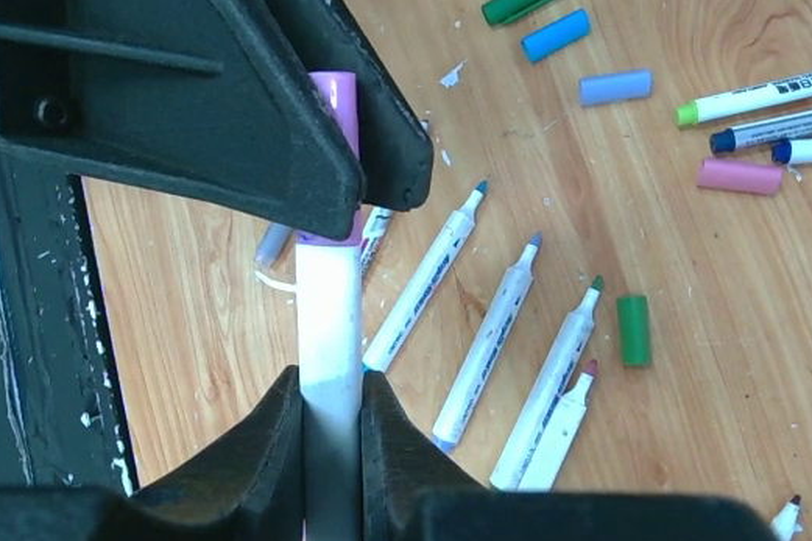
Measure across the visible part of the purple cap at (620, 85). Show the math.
True size ≈ 3.1 cm
Opposite edges: (580, 92), (651, 81)
Size in pixels = √((651 - 580)² + (92 - 81)²) = 72 px
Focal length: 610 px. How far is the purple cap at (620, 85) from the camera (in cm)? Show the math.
Distance = focal length · true size / size in pixels = 610 · 3.1 / 72 = 26.3 cm
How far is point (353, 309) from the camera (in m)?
0.114
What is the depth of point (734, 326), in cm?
26.1
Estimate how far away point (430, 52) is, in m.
0.311
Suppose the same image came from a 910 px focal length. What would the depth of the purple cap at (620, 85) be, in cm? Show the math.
Distance = focal length · true size / size in pixels = 910 · 3.1 / 72 = 39.2 cm
